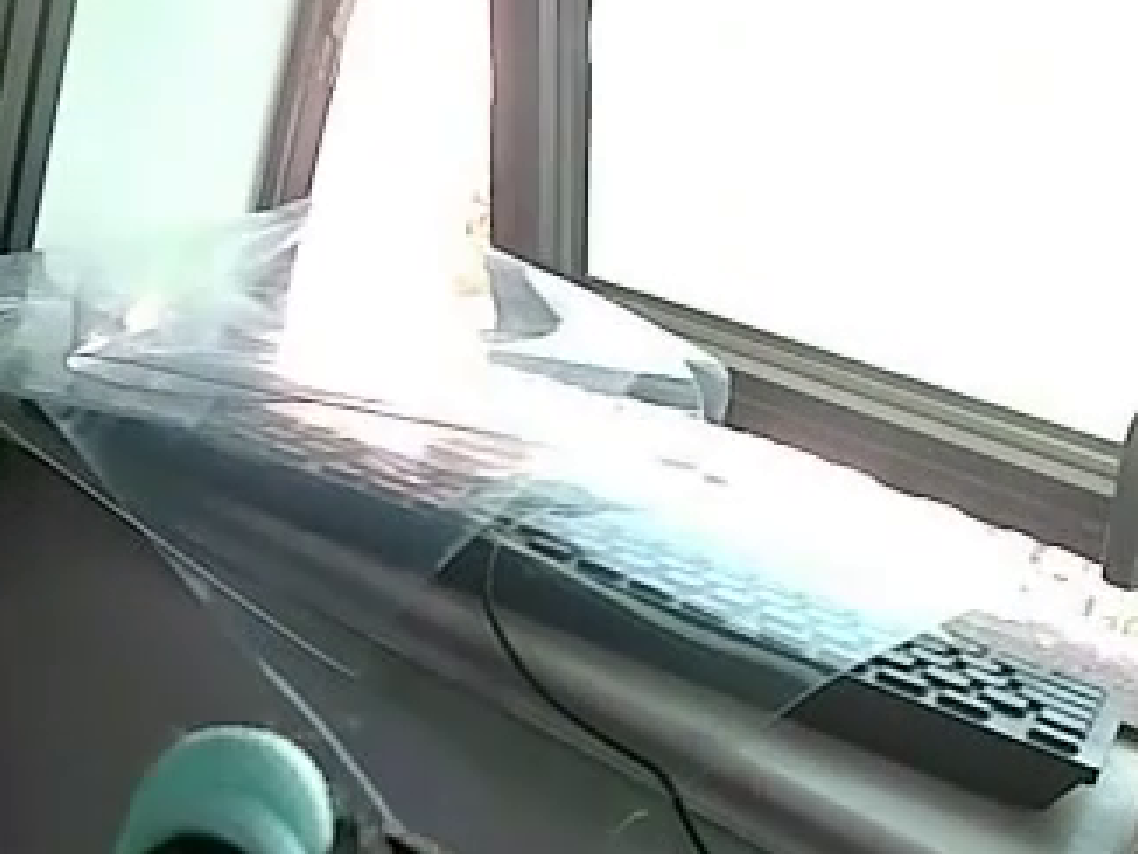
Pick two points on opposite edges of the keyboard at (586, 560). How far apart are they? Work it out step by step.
Physical size ≈ 33.9 cm
Endpoints: (209, 427), (1107, 744)
Size in pixels = √((1107 - 209)² + (744 - 427)²) = 952 px
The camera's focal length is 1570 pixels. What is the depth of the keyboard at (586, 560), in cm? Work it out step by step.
Distance = focal length × physical size / size in pixels = 1570 × 33.9 / 952 = 55.9 cm
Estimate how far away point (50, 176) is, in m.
0.728
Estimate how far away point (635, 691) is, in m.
0.518
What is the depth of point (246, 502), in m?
0.600
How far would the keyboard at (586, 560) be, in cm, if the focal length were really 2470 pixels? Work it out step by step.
Distance = focal length × physical size / size in pixels = 2470 × 33.9 / 952 = 88.0 cm
